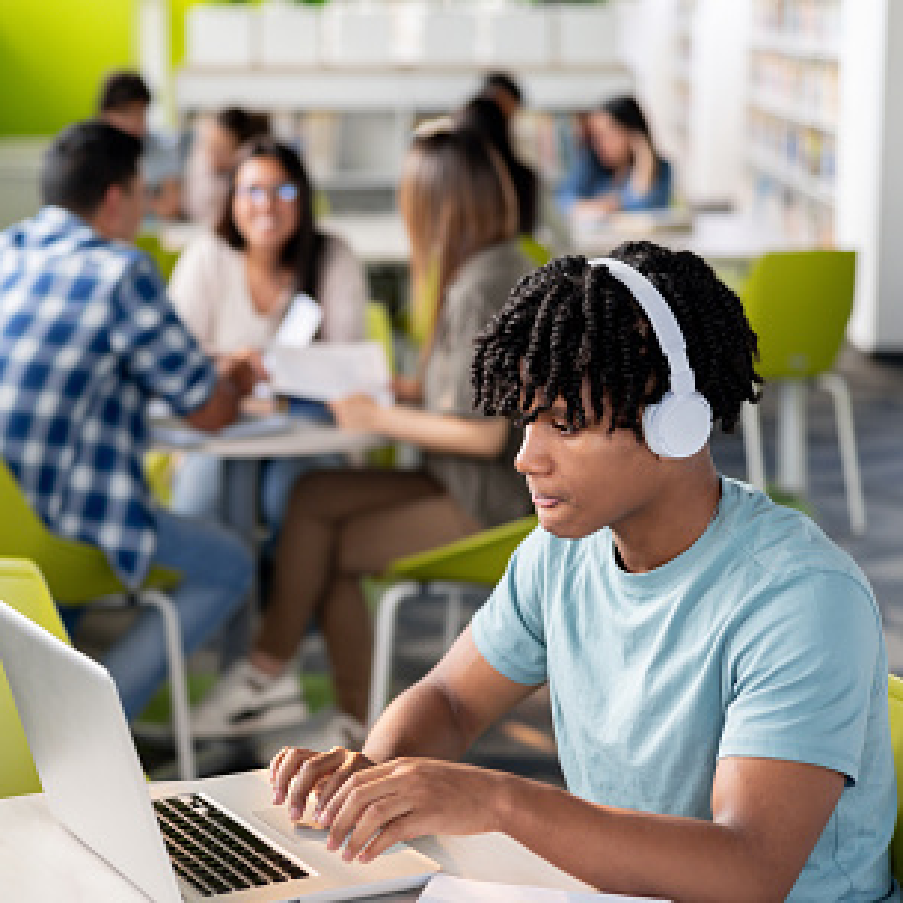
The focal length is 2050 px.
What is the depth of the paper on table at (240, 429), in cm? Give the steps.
Edge pixels: (149, 434), (293, 428)
True span ≈ 30.0 cm
Span in pixels = √((293 − 149)² + (434 − 428)²) = 144 px
Depth = focal length × true span / span in pixels = 2050 × 30.0 / 144 = 427.1 cm
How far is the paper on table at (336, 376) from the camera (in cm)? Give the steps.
Edge pixels: (267, 371), (390, 371)
True span ≈ 25.9 cm
Span in pixels = 390 − 267 = 123 px
Depth = focal length × true span / span in pixels = 2050 × 25.9 / 123 = 431.7 cm
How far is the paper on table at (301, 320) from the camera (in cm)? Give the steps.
Edge pixels: (311, 296), (286, 347)
True span ≈ 13.1 cm
Span in pixels = √((311 − 286)² + (347 − 296)²) = 57 px
Depth = focal length × true span / span in pixels = 2050 × 13.1 / 57 = 471.1 cm
